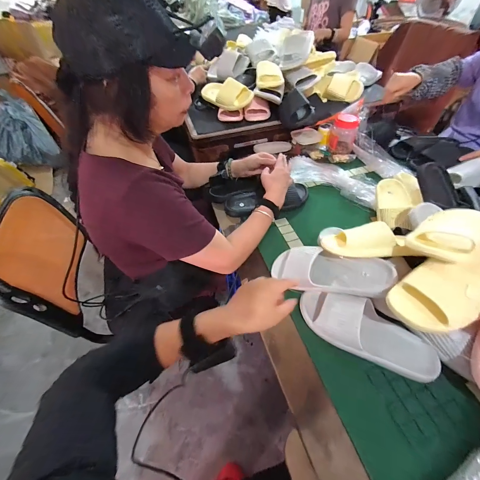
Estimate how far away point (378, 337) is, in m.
0.44
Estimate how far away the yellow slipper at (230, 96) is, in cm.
91.6
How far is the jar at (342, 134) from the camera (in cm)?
91.7
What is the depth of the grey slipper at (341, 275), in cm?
50.9
